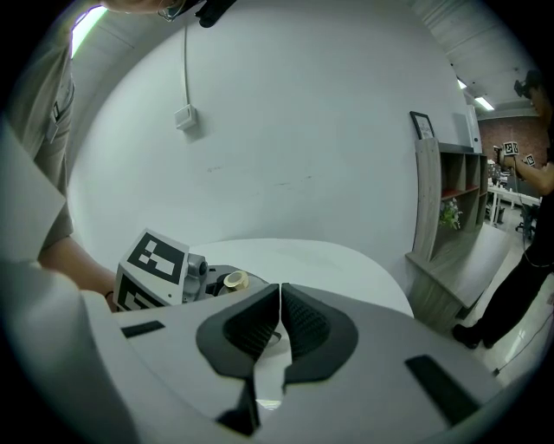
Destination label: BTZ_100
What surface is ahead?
A white rounded table
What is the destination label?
BTZ_100
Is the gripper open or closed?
The gripper looks closed or nearly closed, with its fingertips together at the far end.
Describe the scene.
A gripper with dark, ridged fingertips reaches toward a white rounded table against a pale wall. To the left, a person's arm is near another device carrying black-and-white markers. On the right there is a wooden shelf unit, and a person in dark clothes stands at the edge of the view.
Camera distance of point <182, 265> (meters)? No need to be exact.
0.12 meters
